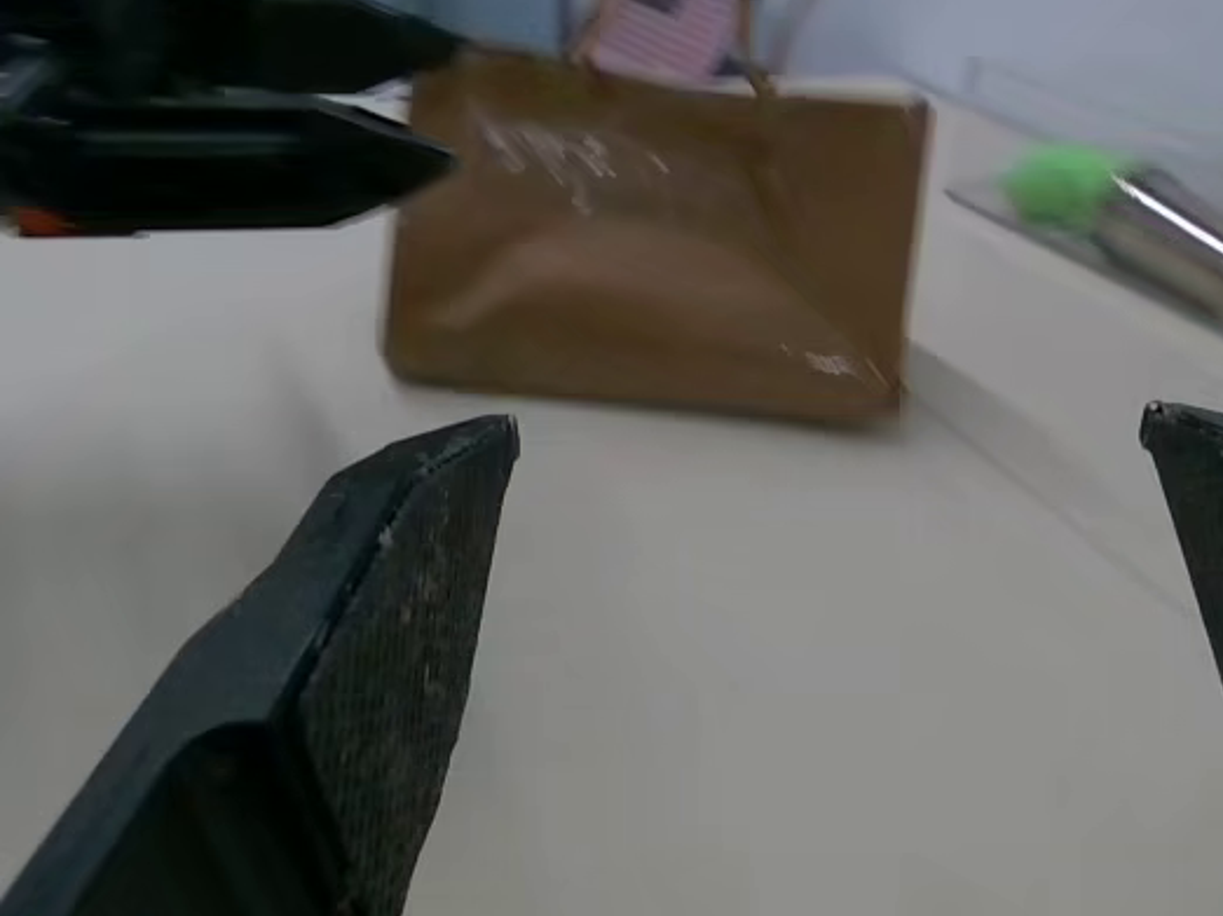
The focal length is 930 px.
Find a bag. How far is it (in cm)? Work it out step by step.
Location: (633, 240)
Endpoints: (413, 97), (923, 146)
Size in the image = √((923 − 413)² + (146 − 97)²) = 512 px
Physical size ≈ 19.6 cm
Depth = focal length × physical size ÷ size in the image = 930 × 19.6 ÷ 512 = 35.6 cm
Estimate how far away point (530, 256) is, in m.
0.358
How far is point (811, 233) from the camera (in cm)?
35.6
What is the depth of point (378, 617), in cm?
6.7
